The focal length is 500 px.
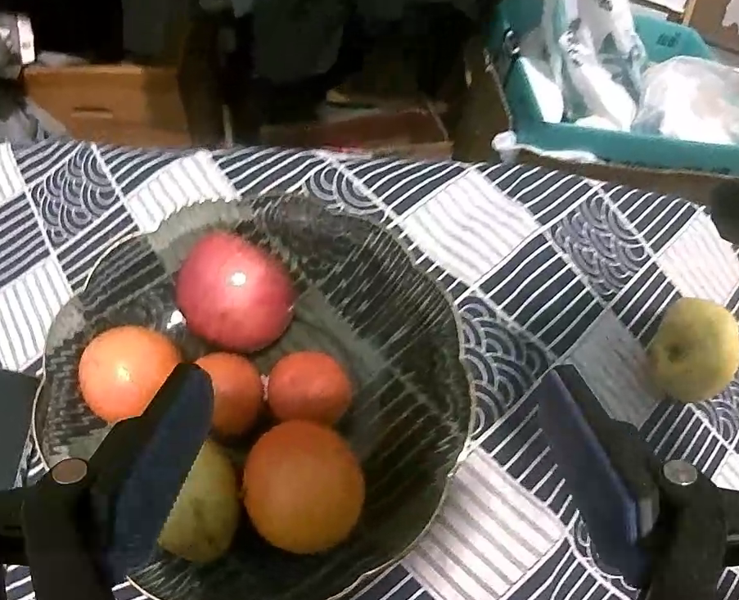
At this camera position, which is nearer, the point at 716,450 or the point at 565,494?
the point at 565,494

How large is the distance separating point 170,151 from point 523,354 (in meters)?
0.30

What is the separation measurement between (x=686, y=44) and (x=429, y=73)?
0.43 meters

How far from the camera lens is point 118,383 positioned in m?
0.24

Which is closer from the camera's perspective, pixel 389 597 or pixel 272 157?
pixel 389 597

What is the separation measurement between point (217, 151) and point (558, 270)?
27.0 centimetres

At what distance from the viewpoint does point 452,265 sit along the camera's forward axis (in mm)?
330

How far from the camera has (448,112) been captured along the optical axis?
73.1cm

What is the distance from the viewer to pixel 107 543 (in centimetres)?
6.5

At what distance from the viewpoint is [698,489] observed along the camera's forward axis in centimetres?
6.8

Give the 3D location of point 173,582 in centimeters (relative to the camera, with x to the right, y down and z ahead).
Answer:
(-9.4, 14.1, 20.5)

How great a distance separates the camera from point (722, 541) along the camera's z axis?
0.06 metres

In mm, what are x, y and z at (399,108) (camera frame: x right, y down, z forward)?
(49, -306, 765)

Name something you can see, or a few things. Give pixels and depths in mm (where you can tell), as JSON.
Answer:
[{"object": "yellow-green apple", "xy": [694, 349], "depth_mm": 261}, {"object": "dark glass bowl", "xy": [418, 337]}, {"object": "yellow-green fruit", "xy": [205, 509], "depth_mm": 210}]

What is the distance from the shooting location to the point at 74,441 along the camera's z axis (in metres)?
0.26

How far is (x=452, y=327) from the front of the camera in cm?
26.5

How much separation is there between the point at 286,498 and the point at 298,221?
0.18 m

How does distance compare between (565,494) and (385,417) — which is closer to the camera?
(565,494)
